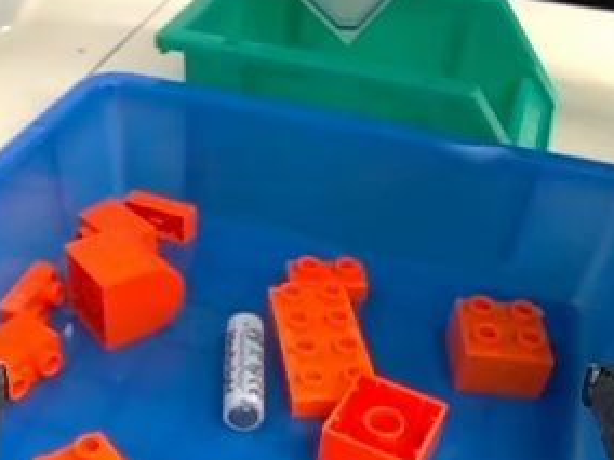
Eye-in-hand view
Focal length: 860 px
**Question:** Which one is more in the foreground, pixel (217, 63) or pixel (336, 413)? Reply in plain English.
**Answer:** Comparing pixel (217, 63) with pixel (336, 413), the nearer to the camera is pixel (336, 413).

**Question:** What's the camera's distance to pixel (260, 322)? Reply in plain English.
**Answer:** From the lens, pixel (260, 322) is about 30.0 centimetres away.

**Question:** Give an estimate of the distance between pixel (502, 294) and pixel (85, 180). Reply in plain English.
**Answer:** Measured in 3D, the distance from pixel (502, 294) to pixel (85, 180) is 17.3 centimetres.

